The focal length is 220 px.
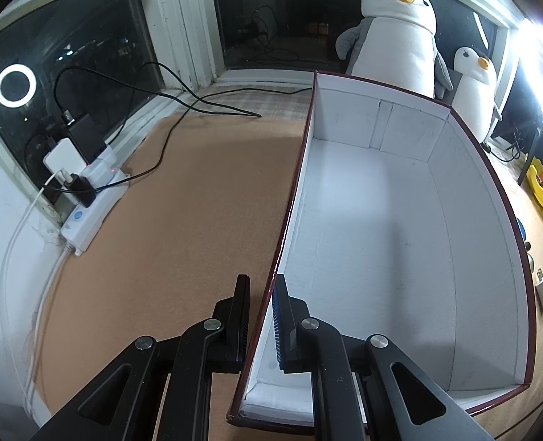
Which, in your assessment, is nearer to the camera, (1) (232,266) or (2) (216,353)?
(2) (216,353)

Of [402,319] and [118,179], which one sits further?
[118,179]

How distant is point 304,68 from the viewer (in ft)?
1.387

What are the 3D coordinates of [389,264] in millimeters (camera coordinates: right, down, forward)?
(113, 42, 190)

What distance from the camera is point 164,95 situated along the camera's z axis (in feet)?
1.263

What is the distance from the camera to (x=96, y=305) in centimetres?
17.1

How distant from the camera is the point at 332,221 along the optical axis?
219mm

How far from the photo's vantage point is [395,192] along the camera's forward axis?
241 millimetres

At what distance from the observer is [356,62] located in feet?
0.939

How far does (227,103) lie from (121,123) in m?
0.212

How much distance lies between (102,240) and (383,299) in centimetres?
31.5

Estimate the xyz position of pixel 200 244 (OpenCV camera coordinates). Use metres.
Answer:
(-0.070, 0.024, 0.212)

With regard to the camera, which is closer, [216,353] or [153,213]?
[216,353]

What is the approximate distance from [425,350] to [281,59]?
570 mm

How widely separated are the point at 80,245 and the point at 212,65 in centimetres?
46.5

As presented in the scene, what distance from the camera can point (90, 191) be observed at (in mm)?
210

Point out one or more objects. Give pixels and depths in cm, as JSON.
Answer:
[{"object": "box", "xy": [373, 237], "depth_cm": 20.8}]

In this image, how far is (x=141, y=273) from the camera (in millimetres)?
194
